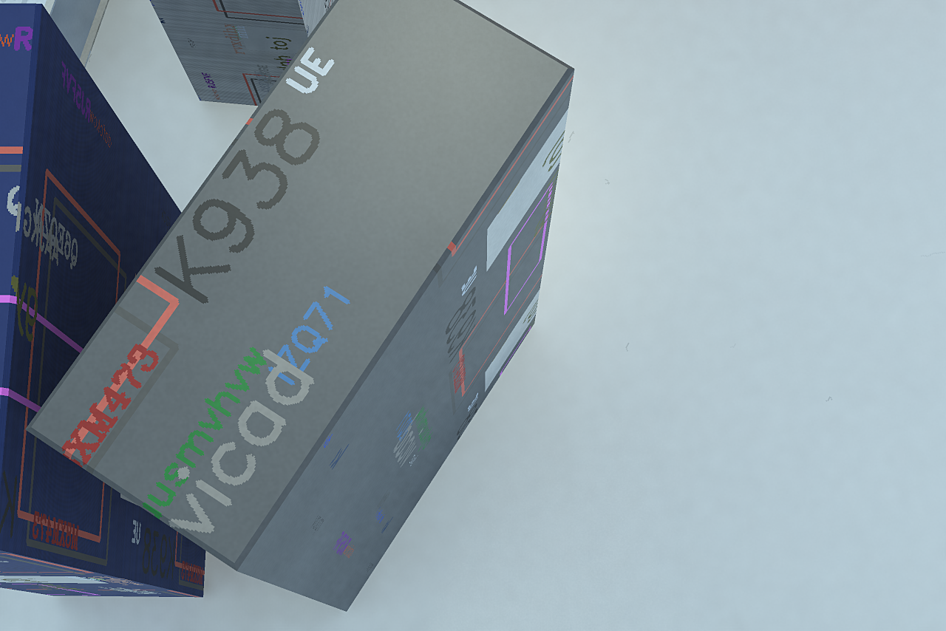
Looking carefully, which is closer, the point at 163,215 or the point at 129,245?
the point at 129,245

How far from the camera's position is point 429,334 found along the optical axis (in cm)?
24.5

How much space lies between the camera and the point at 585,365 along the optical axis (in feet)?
1.293

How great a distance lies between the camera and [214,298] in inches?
8.54

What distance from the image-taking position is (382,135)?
22.3 cm

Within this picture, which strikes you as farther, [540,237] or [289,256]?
[540,237]

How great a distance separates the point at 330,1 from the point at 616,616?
0.181 m

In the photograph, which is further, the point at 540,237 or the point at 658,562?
the point at 658,562

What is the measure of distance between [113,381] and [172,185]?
20.1cm

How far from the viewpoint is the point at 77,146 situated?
10.20 inches

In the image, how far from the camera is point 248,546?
0.684 ft

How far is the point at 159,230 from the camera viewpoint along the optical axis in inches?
12.77

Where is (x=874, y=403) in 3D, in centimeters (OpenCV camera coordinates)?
(10.8, 2.4, 39.1)

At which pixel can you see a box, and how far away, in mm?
(330,297), 217 mm

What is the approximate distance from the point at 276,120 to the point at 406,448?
98mm

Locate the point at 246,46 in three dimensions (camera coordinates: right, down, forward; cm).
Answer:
(-5.8, -6.9, 37.1)

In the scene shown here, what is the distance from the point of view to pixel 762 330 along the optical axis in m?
0.396

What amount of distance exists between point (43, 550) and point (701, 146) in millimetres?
232
